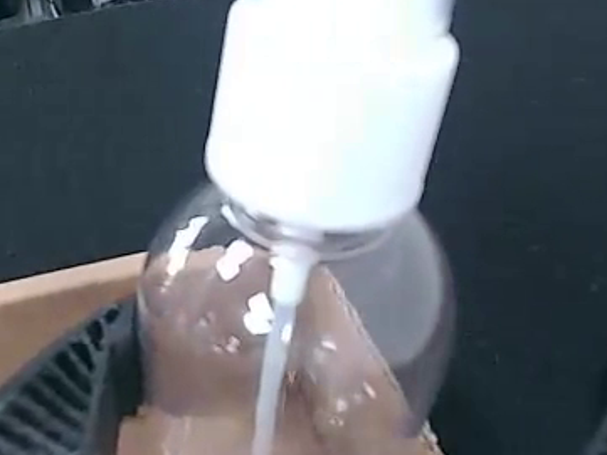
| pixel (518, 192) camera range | 23.4 centimetres |
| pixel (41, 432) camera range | 9.4 centimetres |
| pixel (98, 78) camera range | 26.2 centimetres |
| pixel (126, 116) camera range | 25.0 centimetres |
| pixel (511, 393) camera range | 18.9 centimetres |
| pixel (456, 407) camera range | 18.6 centimetres |
